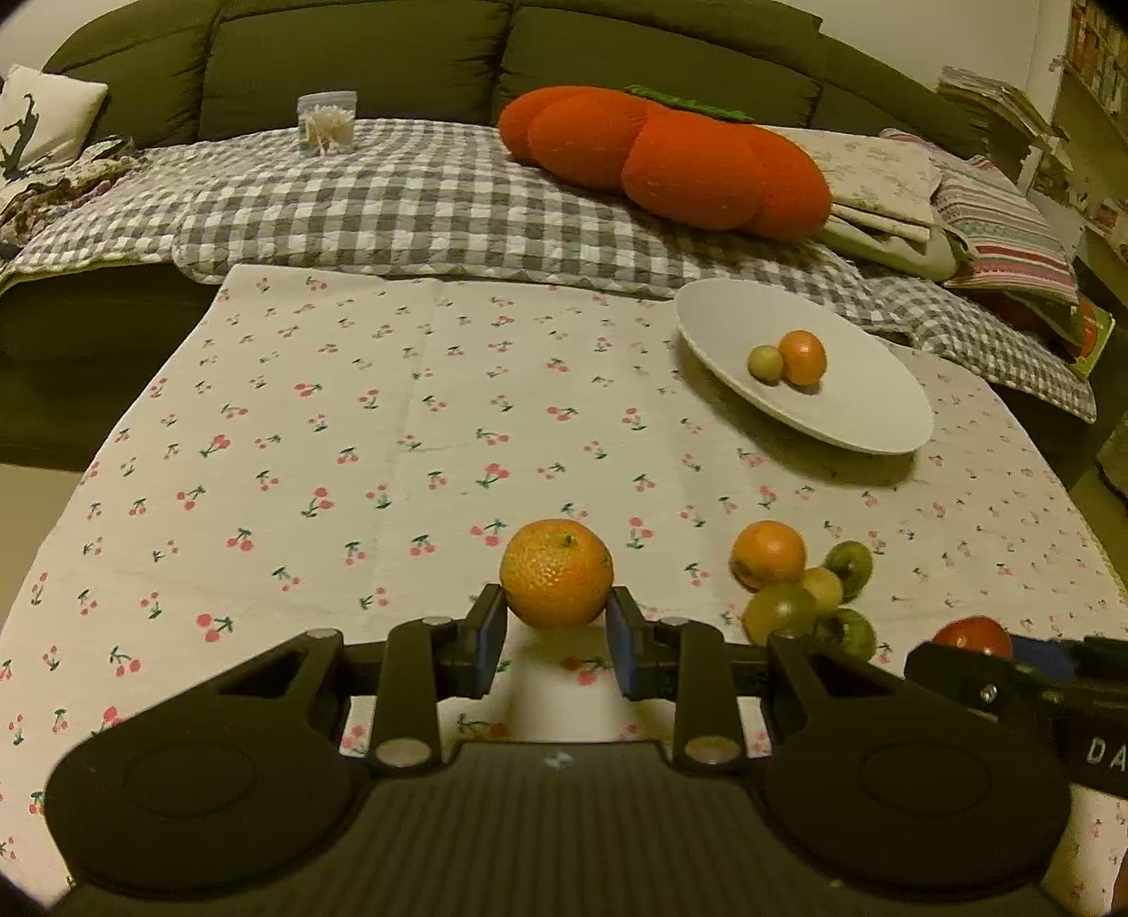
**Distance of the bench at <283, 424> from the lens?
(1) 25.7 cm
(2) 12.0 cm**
1

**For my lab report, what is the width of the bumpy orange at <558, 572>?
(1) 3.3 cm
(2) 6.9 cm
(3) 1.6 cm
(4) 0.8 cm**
1

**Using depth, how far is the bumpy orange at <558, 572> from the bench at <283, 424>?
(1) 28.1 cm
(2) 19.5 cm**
2

